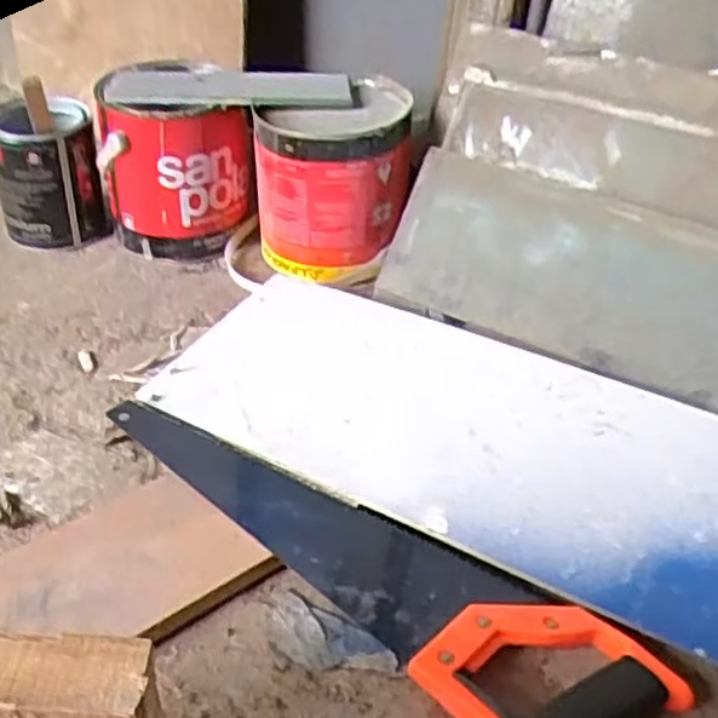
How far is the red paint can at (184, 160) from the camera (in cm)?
87.2
